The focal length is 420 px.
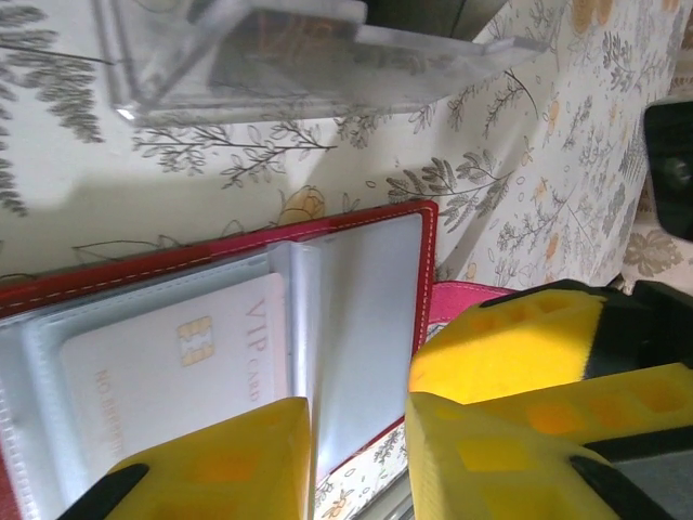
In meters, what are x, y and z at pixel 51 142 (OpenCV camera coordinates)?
(-0.056, -0.022, 0.079)

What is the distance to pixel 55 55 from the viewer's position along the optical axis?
7.6 cm

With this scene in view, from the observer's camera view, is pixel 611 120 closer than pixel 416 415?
No

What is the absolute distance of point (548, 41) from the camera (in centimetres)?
22.2

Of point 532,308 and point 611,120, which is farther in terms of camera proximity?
point 611,120

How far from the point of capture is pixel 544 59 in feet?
0.74

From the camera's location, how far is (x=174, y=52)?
0.296ft

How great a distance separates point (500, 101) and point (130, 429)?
0.652 ft

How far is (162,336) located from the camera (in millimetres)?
96

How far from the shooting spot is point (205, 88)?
97 millimetres

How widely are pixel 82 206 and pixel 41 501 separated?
61 millimetres

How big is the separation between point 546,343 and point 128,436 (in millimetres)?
118

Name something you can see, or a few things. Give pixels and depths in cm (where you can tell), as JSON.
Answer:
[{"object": "white card", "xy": [162, 367], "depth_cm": 9.8}, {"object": "clear box", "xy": [304, 54]}, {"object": "wallet", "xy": [364, 314], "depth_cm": 15.3}]

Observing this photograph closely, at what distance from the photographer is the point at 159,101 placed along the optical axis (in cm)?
9.1

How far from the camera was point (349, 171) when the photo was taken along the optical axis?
0.456 ft

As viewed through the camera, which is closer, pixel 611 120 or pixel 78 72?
pixel 78 72

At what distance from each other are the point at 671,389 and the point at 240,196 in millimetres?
111

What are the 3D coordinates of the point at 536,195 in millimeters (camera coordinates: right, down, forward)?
(119, -42, 268)
